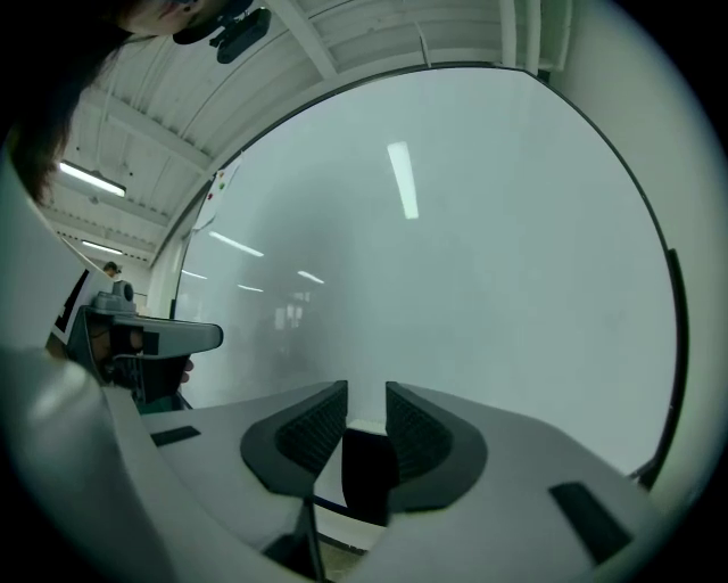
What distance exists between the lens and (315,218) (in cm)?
22.4

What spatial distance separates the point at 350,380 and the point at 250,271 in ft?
0.777

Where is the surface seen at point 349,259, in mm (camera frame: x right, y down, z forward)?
(-17, -40, 192)

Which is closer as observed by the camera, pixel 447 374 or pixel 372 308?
pixel 447 374

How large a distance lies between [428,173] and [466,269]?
129 millimetres

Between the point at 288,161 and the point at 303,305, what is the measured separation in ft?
1.058

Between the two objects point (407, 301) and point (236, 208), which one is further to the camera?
point (236, 208)

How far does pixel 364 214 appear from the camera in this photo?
0.196 metres

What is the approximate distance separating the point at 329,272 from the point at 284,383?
0.497ft

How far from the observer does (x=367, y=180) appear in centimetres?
20.6

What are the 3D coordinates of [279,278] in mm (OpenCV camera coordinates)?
(-120, -23, 228)

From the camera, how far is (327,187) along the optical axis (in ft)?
0.755

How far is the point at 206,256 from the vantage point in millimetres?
355

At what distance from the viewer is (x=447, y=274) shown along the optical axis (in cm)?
15.2

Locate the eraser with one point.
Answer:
(366, 471)

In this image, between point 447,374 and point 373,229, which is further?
point 373,229

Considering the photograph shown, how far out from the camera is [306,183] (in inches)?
9.82

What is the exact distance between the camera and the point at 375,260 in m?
0.180
